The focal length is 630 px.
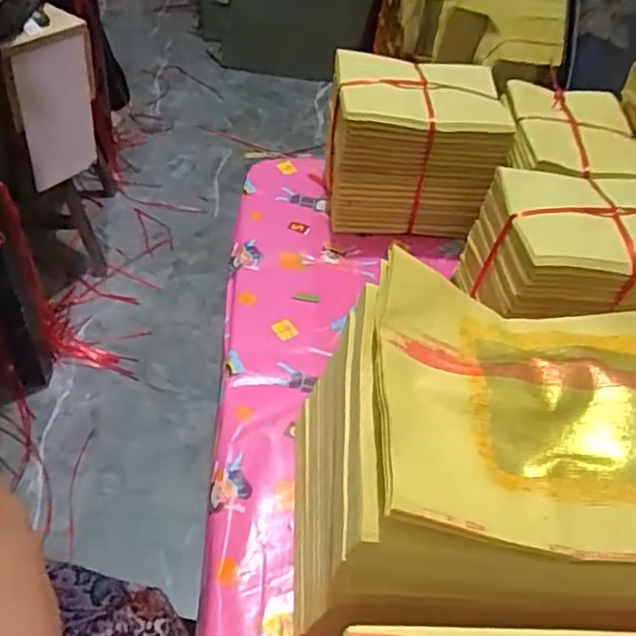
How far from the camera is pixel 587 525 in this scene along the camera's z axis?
298mm

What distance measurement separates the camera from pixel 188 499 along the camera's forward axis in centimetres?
122.7

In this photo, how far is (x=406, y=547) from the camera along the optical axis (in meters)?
0.278

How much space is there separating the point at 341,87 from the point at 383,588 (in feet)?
1.504

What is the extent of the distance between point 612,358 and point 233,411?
27.6 cm

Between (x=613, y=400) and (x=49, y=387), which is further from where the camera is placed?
(x=49, y=387)

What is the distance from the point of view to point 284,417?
0.496 metres

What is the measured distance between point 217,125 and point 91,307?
85.9 cm

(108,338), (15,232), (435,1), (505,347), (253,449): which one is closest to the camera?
(505,347)

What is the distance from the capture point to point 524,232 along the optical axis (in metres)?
0.488

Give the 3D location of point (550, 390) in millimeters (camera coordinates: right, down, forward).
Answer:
(126, 39, 341)

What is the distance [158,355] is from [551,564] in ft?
4.283

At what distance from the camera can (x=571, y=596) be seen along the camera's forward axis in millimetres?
313

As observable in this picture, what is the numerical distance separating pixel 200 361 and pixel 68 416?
31.3 cm

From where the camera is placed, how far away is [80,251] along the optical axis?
63.14 inches

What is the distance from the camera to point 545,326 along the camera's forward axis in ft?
1.278

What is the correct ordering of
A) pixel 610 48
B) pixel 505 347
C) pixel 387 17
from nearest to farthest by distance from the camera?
pixel 505 347 < pixel 610 48 < pixel 387 17

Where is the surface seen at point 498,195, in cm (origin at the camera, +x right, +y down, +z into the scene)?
(15.4, -10.4, 53.7)

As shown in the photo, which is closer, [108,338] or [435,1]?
[108,338]

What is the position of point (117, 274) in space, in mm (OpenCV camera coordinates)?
(-523, -112, 1640)

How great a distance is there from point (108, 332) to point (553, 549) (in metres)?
1.387

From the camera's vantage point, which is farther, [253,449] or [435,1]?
[435,1]

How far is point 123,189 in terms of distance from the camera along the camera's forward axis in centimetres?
185.6
